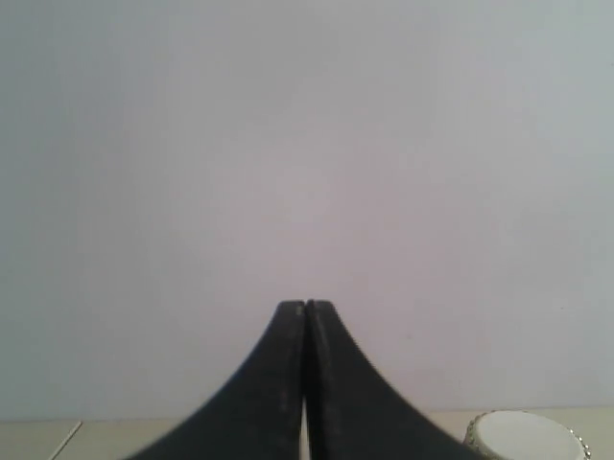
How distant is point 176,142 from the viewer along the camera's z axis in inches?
26.82

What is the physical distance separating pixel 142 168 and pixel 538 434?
1.971 feet

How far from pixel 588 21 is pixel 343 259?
1.547 feet

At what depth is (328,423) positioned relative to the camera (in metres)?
0.069

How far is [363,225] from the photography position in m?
0.706

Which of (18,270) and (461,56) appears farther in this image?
(18,270)

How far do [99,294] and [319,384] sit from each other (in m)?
0.729

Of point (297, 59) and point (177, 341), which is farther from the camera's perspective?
point (177, 341)

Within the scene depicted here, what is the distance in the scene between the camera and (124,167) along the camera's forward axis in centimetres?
68.9

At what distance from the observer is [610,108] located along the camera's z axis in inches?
26.49

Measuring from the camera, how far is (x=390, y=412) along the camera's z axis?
0.232 ft

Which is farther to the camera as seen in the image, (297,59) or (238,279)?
(238,279)

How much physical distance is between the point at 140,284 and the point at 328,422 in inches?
27.97

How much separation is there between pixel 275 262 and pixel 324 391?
2.112ft

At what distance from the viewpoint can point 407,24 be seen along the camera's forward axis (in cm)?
65.0

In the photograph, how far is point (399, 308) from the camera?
28.92 inches

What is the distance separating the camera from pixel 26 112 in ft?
2.207

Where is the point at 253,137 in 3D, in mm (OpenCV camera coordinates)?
(-74, -102, 679)

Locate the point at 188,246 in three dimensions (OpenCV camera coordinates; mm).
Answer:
(-176, 58, 714)

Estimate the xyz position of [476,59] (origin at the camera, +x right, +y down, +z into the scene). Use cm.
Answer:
(23.7, -20.6, 65.9)

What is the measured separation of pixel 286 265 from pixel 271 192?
116mm
